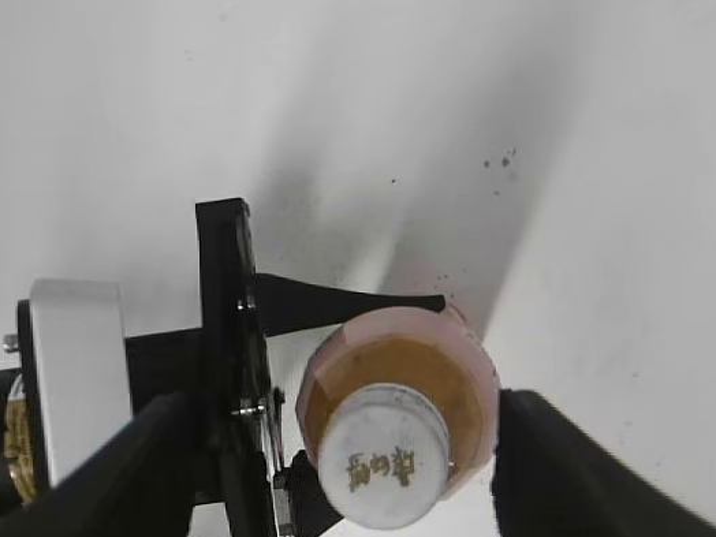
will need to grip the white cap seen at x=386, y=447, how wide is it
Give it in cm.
2.9 centimetres
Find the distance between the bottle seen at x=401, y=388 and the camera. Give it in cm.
16.4 centimetres
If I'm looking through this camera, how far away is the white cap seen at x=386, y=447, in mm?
147 millimetres
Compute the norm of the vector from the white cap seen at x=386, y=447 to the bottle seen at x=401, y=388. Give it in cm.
2.0 centimetres
